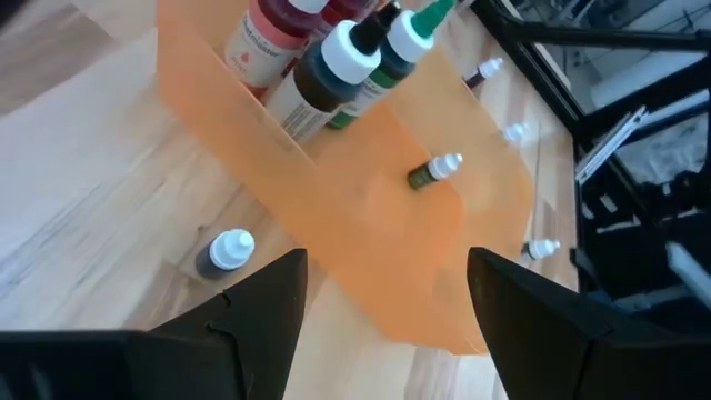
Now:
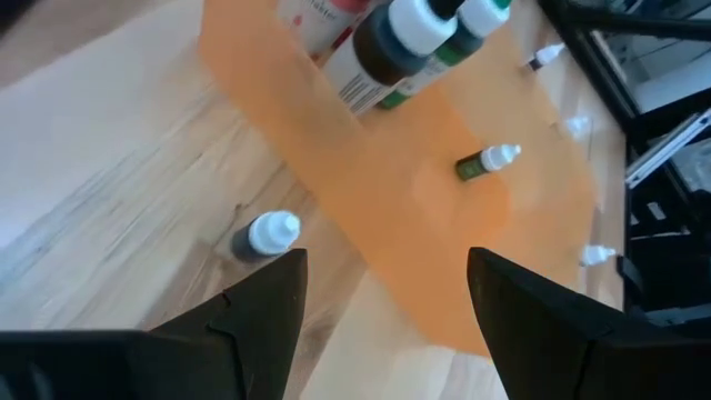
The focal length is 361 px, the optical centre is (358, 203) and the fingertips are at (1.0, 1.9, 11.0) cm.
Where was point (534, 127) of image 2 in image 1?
[478, 136]
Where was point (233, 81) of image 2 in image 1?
[190, 115]
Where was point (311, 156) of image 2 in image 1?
[264, 178]
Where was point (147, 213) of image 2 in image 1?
[114, 240]
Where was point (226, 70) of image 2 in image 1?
[182, 105]
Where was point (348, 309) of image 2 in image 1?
[310, 313]
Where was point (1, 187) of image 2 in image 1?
out of view
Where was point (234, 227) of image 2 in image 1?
[197, 247]
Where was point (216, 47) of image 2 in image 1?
[171, 85]
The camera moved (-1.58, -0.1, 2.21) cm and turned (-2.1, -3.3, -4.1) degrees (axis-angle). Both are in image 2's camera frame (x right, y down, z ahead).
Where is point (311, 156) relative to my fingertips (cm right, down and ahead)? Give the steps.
In image 1: (264, 178)
Lens distortion: small
Without the rotation = (264, 178) rotated by (2.1, 3.3, 4.1) degrees = (288, 159)
Parallax in x = 288 - 311 = -23 px
Pixels from centre = 288 - 358 = -70 px
Depth = (focal length * move right - pixels from centre * move ahead) / parallax = (361 * (-1.58) - (-70) * 2.21) / (-23) = (-570.38 - (-154.7)) / (-23) = -415.68 / (-23) = 18.1 cm
Right of the camera = (x - centre x) * depth / focal length = (311 - 358) * 18.1 / 361 = -2.4 cm
Down from the camera = (y - centre y) * depth / focal length = (156 - 203) * 18.1 / 361 = -2.4 cm
Offset = (right, down, depth) - fingertips = (-2.4, -2.4, 18.1) - (1.0, 1.9, 11.0) = (-3.4, -4.3, 7.1) cm
Between the fingers? no
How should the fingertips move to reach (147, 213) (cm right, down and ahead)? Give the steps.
In image 1: (114, 240)
Lens distortion: small
Without the rotation = (114, 240) rotated by (2.1, 3.3, 4.1) degrees = (142, 209)
Parallax in x = 142 - 147 = -5 px, too small to triangulate
Depth by eye ≈ 16.0 cm
Right of the camera = (x - centre x) * depth / focal length = (147 - 358) * 16.0 / 361 = -9.4 cm
Down from the camera = (y - centre y) * depth / focal length = (213 - 203) * 16.0 / 361 = 0.4 cm
Offset = (right, down, depth) - fingertips = (-9.4, 0.4, 16.0) - (1.0, 1.9, 11.0) = (-10.4, -1.5, 5.0) cm
Between the fingers? no
